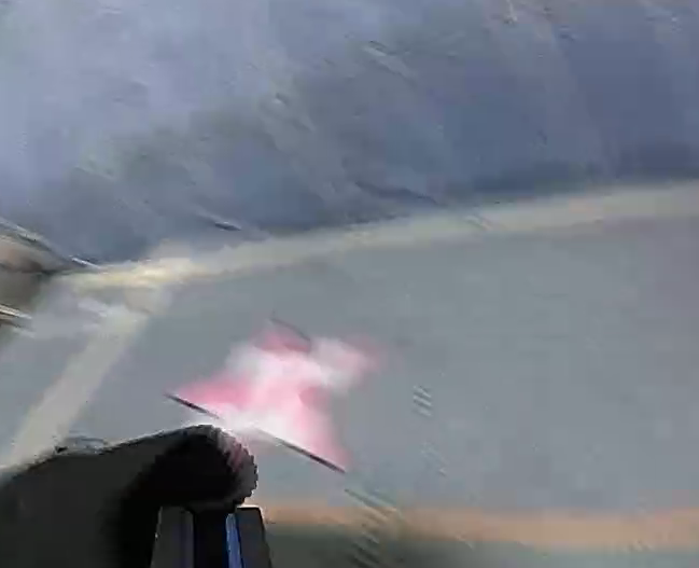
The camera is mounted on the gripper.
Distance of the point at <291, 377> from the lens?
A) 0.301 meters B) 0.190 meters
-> A) 0.301 meters
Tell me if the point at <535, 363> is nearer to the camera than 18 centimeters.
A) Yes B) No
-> B) No
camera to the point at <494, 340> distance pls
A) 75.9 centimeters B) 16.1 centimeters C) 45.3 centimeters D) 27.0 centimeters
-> D) 27.0 centimeters
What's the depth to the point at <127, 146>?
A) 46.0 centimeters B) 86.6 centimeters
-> A) 46.0 centimeters
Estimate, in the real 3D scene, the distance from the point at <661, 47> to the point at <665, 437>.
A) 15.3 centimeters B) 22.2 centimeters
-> B) 22.2 centimeters
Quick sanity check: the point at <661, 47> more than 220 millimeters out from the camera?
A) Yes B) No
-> A) Yes
